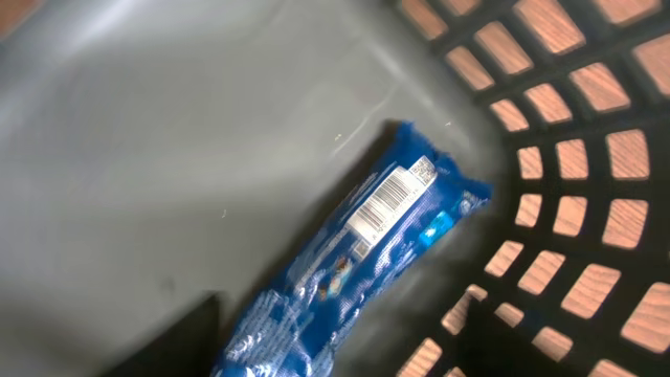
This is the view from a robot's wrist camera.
**Question:** What's the depth of the point at (623, 196) in this frame?
**Answer:** About 13.4 centimeters from the camera.

**Question:** What's the depth of the point at (335, 51) in this frame?
**Answer:** About 17.8 centimeters from the camera.

**Question:** What's the depth of the point at (396, 147) in this frame?
**Answer:** About 16.9 centimeters from the camera.

**Question:** What's the depth of the point at (213, 21) in this frame?
**Answer:** About 16.5 centimeters from the camera.

**Question:** What's the depth of the point at (394, 84) in this frame?
**Answer:** About 18.5 centimeters from the camera.

**Question:** What's the depth of the point at (324, 105) in this frame?
**Answer:** About 17.8 centimeters from the camera.

**Question:** Guess how far the point at (456, 291) is from the lens.
**Answer:** 18.3 centimeters from the camera.

**Question:** How long would a straight line from the point at (213, 21) to the point at (456, 291) be?
**Answer:** Roughly 18.7 centimeters.

